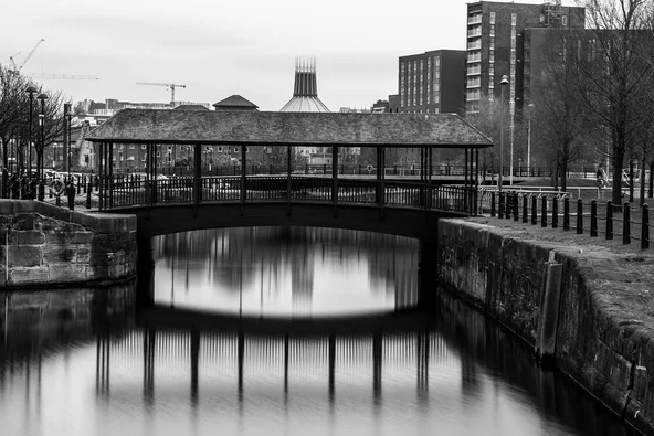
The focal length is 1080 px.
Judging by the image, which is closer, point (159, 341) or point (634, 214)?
point (159, 341)

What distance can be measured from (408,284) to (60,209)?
1462cm

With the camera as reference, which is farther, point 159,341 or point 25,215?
point 25,215

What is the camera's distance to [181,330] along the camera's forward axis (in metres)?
34.3

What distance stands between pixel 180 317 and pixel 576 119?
27.5 m

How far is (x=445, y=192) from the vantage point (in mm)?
43870

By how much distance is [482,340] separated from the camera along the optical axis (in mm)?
31154

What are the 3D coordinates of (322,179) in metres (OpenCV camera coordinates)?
(-0.19, -1.51, 42.41)

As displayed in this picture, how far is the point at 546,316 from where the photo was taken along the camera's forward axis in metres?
26.0

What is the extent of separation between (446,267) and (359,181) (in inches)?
189

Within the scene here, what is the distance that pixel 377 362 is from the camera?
97.2ft

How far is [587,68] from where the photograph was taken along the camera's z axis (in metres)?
44.8

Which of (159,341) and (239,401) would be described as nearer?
(239,401)

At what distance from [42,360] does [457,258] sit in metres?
16.3

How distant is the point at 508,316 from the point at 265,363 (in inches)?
296

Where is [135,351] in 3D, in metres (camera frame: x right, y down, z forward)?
(-5.41, 3.77, 30.59)

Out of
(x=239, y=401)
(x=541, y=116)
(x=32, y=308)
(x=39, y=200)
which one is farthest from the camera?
(x=541, y=116)

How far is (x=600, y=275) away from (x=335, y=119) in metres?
22.5

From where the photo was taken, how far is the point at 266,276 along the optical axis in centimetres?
4863

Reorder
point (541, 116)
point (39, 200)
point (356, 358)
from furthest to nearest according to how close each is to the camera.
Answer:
1. point (541, 116)
2. point (39, 200)
3. point (356, 358)

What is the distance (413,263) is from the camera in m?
55.3

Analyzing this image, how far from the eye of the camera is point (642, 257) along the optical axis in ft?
84.6

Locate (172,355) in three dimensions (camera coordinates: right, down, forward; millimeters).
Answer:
(-4299, 3852, 30210)
